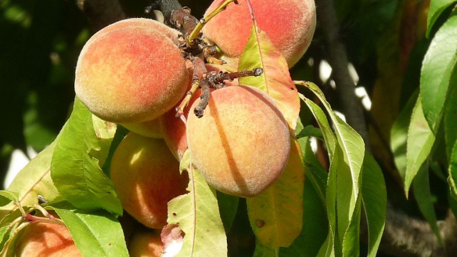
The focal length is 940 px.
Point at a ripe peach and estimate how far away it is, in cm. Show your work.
Position in the image: (131, 71)
Endpoints: (76, 93), (181, 52)
Span in pixels = sqrt((181 - 76)^2 + (93 - 52)^2) = 113 px
True span ≈ 6.1 cm
Distance from the camera = focal length * true span / span in pixels = 940 * 6.1 / 113 = 50.7 cm
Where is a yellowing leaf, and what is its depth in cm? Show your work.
Position in the image: (280, 205)
Endpoints: (266, 245), (298, 142)
Span in pixels = sqrt((298 - 266)^2 + (245 - 142)^2) = 108 px
True span ≈ 6.0 cm
Distance from the camera = focal length * true span / span in pixels = 940 * 6.0 / 108 = 52.2 cm
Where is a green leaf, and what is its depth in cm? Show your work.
Position in the image: (84, 161)
Endpoints: (77, 98), (90, 208)
Span in pixels = sqrt((90 - 77)^2 + (208 - 98)^2) = 111 px
True span ≈ 6.6 cm
Distance from the camera = focal length * true span / span in pixels = 940 * 6.6 / 111 = 55.9 cm
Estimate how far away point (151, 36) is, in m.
0.514
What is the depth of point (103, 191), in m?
0.551
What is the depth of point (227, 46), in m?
0.550
